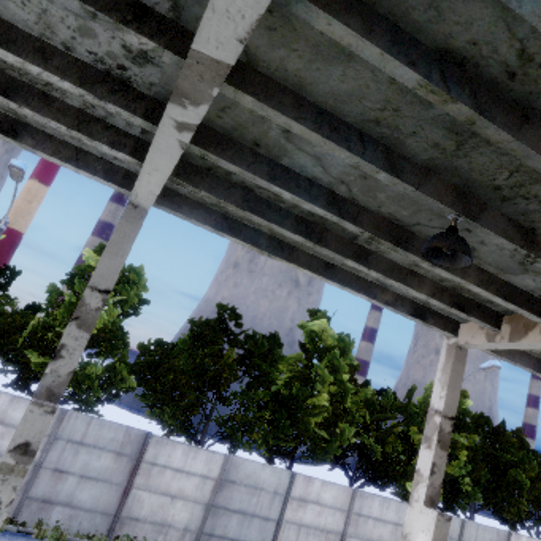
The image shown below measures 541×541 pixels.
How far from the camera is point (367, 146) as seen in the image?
487 centimetres

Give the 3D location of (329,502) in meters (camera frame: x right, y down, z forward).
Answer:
(2.63, 9.61, 21.70)

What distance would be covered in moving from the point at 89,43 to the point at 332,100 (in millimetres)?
2413

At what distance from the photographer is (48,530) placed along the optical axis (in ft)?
57.8

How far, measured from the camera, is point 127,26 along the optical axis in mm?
4221

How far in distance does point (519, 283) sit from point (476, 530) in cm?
2179

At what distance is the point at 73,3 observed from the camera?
13.7ft

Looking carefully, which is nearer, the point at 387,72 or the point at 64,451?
the point at 387,72

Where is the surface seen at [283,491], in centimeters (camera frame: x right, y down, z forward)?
(70, 879, 2112)

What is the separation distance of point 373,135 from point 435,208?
1.06 metres

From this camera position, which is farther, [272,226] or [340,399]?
[340,399]

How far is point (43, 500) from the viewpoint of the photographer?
60.5ft

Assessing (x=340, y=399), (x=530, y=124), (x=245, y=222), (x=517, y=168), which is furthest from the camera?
(x=340, y=399)

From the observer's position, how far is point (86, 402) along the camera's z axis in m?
22.1

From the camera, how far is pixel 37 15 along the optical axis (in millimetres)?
4908

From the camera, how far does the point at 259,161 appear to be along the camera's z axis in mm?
5846

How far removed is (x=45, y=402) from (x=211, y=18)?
5.15 metres

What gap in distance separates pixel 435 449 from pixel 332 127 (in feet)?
20.2

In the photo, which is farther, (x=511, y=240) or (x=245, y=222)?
(x=245, y=222)

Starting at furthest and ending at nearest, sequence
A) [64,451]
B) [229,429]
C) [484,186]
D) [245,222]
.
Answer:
1. [229,429]
2. [64,451]
3. [245,222]
4. [484,186]

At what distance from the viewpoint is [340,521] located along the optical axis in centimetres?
2175

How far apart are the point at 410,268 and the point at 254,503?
53.0ft

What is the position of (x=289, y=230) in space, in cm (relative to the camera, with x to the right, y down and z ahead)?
(31, -56, 695)
